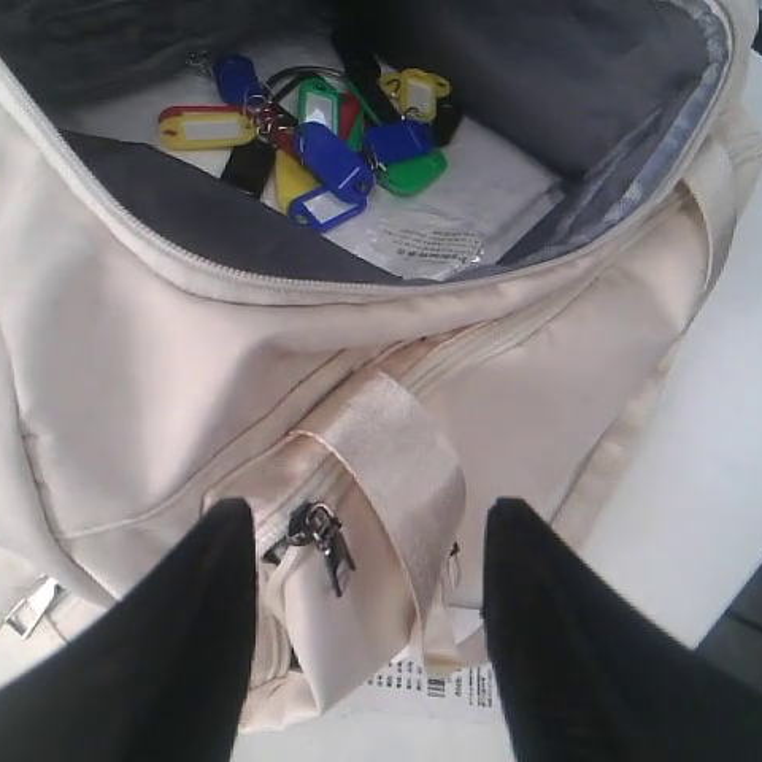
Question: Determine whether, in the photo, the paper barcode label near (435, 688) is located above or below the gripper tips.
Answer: The paper barcode label near (435, 688) appears below the gripper tips in the photo.

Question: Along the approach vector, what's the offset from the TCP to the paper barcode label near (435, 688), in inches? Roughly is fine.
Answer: 7 inches more.

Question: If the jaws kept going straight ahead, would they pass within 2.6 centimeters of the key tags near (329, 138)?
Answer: Nope.

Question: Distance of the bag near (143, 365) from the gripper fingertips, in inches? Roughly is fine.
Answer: Estimated at 4 inches.

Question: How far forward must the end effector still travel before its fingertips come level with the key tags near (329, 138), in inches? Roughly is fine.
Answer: 11 inches from the fingertips.

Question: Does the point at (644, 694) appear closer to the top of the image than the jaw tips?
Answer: Nope.

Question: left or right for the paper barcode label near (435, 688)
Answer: I'm going with right.

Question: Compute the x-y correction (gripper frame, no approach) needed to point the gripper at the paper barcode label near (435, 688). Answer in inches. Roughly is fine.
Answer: The gripper should go 1 inch right and 7 inches down.

